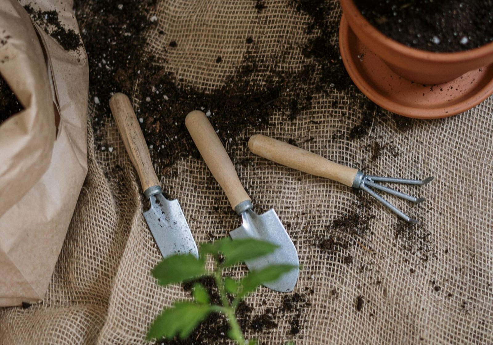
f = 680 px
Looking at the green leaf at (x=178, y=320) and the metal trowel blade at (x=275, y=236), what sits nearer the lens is the green leaf.
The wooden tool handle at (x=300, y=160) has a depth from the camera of seven hundred twenty-three millimetres.
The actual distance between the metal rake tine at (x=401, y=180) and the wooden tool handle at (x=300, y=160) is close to one hundred nine millimetres.
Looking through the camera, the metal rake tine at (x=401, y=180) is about seven hundred twenty-three millimetres away.
